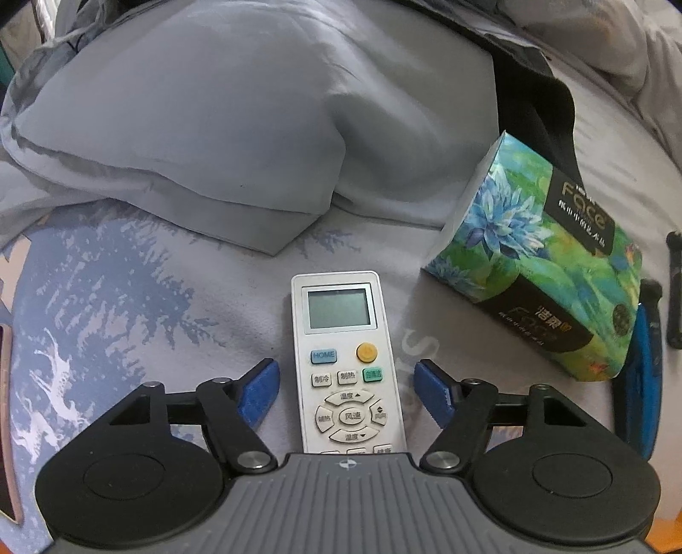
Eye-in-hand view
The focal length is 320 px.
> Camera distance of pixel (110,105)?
The camera is 121 millimetres from pixel (110,105).
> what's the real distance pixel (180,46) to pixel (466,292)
approx 199 millimetres
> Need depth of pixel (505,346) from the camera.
Approximately 160 millimetres.
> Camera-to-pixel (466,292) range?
It's roughly 156 millimetres from the lens.
